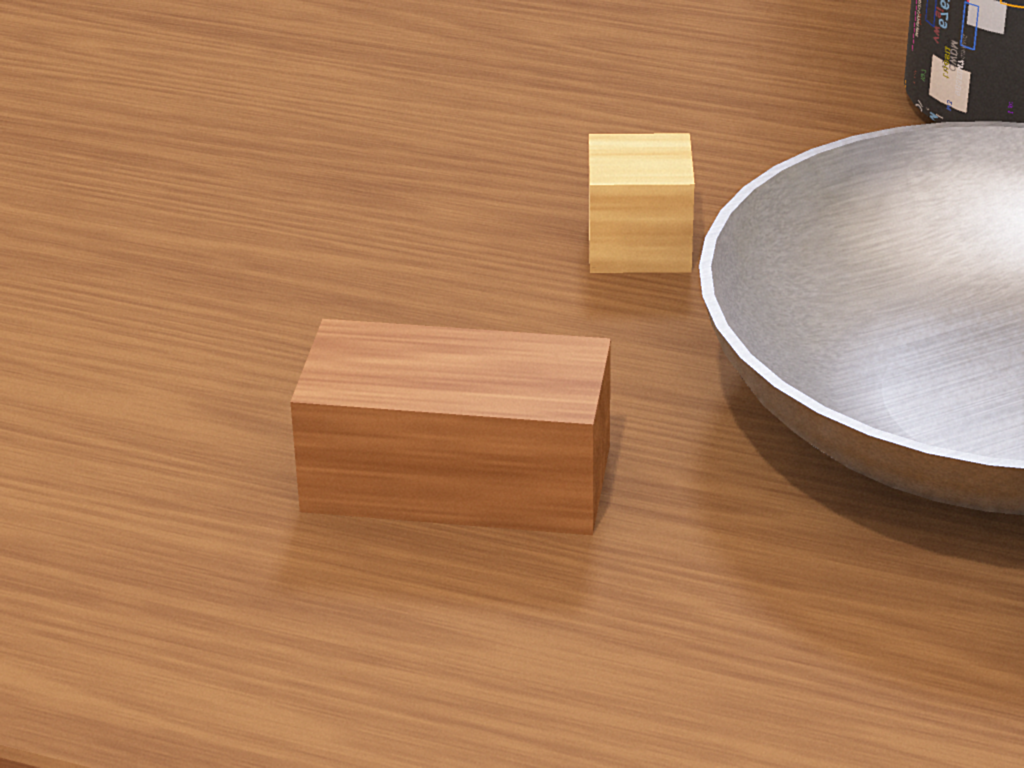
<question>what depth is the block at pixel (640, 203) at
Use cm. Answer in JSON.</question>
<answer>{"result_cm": 70.2}</answer>
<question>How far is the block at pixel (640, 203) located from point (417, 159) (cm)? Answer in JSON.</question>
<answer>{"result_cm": 10.1}</answer>
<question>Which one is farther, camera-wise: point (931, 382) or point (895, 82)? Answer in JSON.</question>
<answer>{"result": "point (895, 82)"}</answer>
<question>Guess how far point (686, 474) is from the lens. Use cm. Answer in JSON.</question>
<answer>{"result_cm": 63.3}</answer>
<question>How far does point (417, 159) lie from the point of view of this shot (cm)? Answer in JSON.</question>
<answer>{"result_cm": 77.4}</answer>
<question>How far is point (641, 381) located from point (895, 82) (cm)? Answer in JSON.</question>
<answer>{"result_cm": 19.9}</answer>
